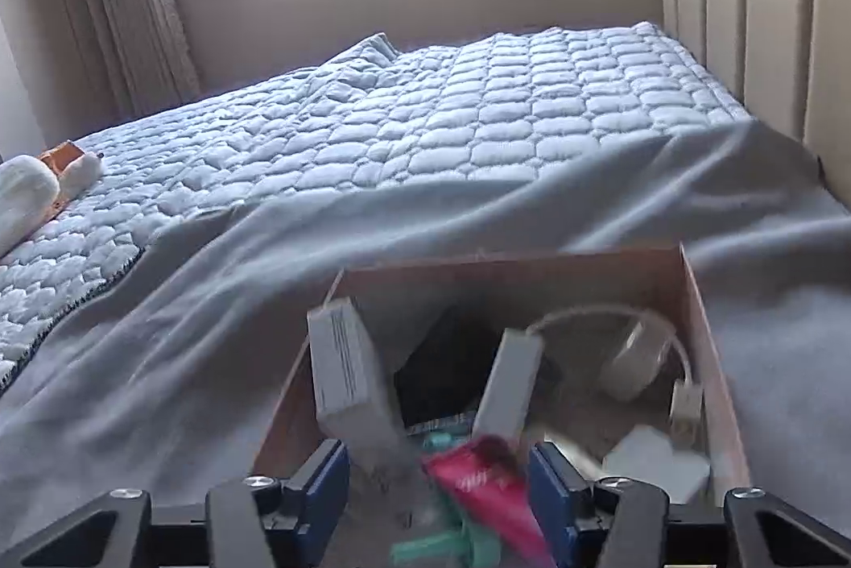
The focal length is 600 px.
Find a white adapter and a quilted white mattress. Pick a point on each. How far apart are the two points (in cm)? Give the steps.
White adapter: pixel (357, 409), depth ~ 25.8 cm
Quilted white mattress: pixel (501, 108), depth ~ 76.8 cm
Difference in the image plane ~ 33.9 cm
Depth difference = 76.8 - 25.8 = 51.0 cm
Distance = sqrt(difference in the image plane**2 + depth difference**2) = sqrt(33.9**2 + 51.0**2) = 61.2 cm
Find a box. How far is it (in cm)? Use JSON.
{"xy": [398, 300], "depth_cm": 34.6}
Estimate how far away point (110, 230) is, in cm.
73.2
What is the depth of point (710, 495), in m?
0.231
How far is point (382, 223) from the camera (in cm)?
50.1
